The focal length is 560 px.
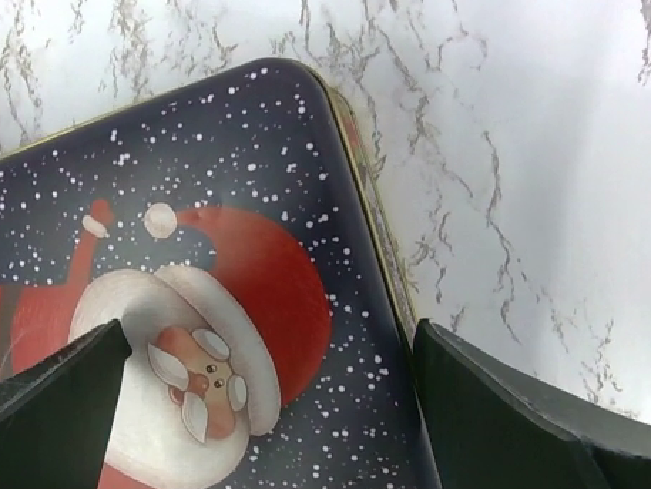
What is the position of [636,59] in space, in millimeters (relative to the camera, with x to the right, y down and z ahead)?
(92, -55, 175)

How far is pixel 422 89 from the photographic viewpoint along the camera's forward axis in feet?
0.61

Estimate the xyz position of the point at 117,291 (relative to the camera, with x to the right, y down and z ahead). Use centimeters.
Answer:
(-5.6, 1.3, 14.6)

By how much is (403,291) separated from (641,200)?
7.7 cm

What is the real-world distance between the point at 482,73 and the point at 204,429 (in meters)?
0.14

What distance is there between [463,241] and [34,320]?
13.7cm

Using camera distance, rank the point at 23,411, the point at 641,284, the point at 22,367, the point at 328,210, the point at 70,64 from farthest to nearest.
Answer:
1. the point at 70,64
2. the point at 641,284
3. the point at 22,367
4. the point at 328,210
5. the point at 23,411

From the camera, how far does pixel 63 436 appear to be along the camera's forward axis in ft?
0.33

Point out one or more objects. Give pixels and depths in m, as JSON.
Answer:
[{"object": "Santa lid", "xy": [175, 331], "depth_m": 0.144}]

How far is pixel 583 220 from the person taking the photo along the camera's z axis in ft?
0.60

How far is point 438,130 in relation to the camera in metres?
0.19

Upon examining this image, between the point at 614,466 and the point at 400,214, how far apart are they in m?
0.14

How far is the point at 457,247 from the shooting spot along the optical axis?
19.1cm

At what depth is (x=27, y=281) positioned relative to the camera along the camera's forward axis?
0.496 ft

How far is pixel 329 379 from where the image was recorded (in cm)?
13.9

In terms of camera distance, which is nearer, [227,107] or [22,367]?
[227,107]

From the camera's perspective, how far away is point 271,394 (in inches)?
5.59

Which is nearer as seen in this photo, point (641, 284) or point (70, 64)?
point (641, 284)
